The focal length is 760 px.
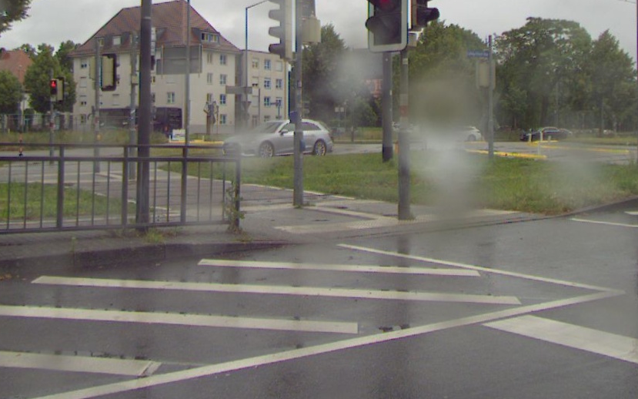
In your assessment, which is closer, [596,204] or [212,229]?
[212,229]

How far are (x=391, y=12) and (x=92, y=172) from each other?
10.6m

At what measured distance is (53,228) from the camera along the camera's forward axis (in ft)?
25.7

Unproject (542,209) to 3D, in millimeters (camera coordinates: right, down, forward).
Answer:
(3105, 105, 11002)

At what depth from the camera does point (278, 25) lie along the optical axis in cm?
1214

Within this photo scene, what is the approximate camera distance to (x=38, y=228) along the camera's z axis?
7754mm

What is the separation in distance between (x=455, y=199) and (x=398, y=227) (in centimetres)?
215

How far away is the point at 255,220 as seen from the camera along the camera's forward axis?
933 cm

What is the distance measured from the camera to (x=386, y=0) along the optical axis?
10.0m

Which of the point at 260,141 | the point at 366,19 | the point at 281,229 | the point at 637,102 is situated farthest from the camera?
the point at 260,141

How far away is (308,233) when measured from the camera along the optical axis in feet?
28.6

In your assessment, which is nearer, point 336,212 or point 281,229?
point 281,229

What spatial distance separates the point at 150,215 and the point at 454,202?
4.85m

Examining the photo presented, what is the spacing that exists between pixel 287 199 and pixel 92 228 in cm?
487

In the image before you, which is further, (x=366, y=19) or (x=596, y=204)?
(x=596, y=204)

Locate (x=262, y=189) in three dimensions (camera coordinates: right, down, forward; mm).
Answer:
(-1078, -175, 14133)

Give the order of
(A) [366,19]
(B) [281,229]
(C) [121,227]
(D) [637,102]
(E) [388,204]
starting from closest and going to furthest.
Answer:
(C) [121,227] → (B) [281,229] → (A) [366,19] → (E) [388,204] → (D) [637,102]

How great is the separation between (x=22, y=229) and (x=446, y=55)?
231ft

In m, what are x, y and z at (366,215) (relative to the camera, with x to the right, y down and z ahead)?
(0.61, 0.19, 10.19)

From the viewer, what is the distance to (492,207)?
11.0 metres

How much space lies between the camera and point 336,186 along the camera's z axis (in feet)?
47.7

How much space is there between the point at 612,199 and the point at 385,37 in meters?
4.35

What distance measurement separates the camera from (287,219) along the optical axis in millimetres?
9579
